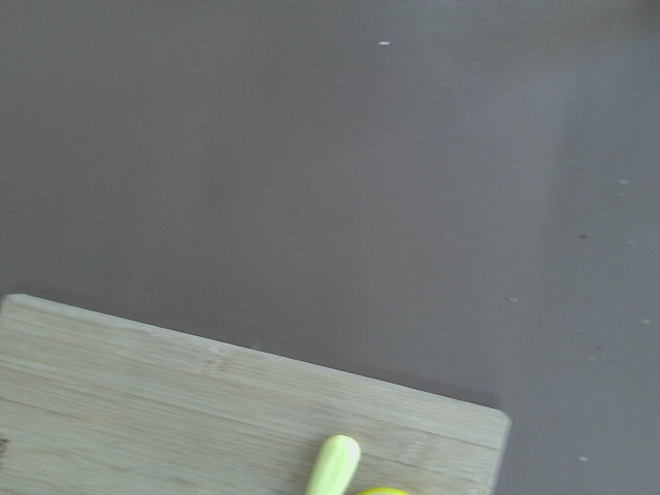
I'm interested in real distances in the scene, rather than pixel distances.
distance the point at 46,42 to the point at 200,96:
4 inches.
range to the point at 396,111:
12 inches.
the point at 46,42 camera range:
13 inches.
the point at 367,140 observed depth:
12 inches.
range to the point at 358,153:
12 inches.
